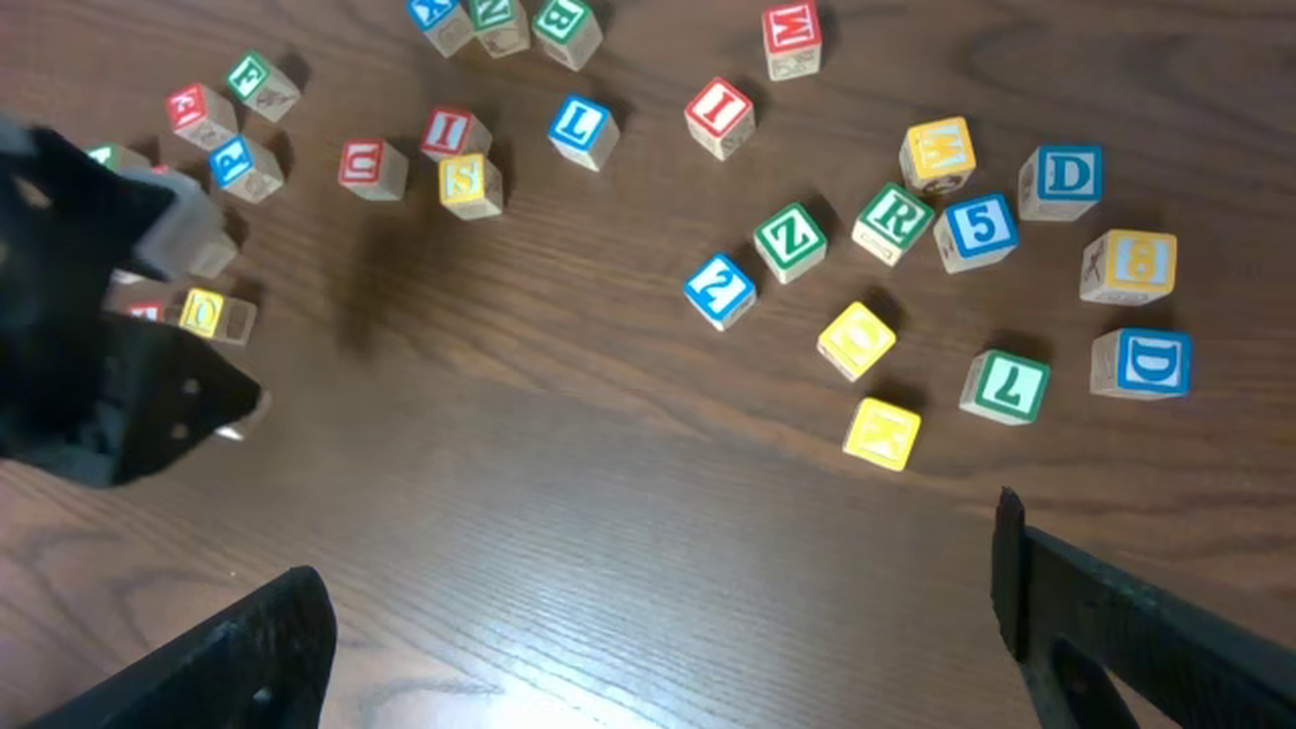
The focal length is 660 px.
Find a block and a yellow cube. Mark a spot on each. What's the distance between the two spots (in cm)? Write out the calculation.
Block: pixel (1126, 272), depth ≈ 32.6 cm
Yellow cube: pixel (883, 428), depth ≈ 34.0 cm
Gap across the image ≈ 14.2 cm
Depth gap = 34.0 - 32.6 = 1.4 cm
Straight-line distance = √(gap across the image² + depth gap²) = √(14.2² + 1.4²) = 14.3 cm
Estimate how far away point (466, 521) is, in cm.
41.2
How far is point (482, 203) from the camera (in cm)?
41.5
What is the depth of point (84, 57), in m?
0.541
